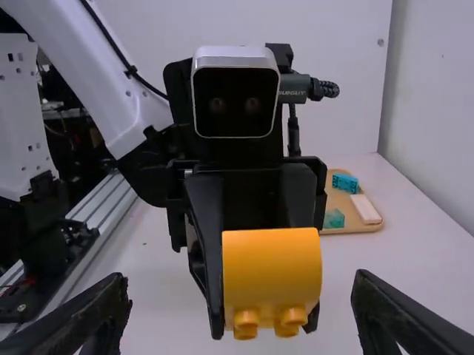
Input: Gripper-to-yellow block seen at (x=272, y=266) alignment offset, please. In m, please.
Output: 0.010 to the right and 0.011 up
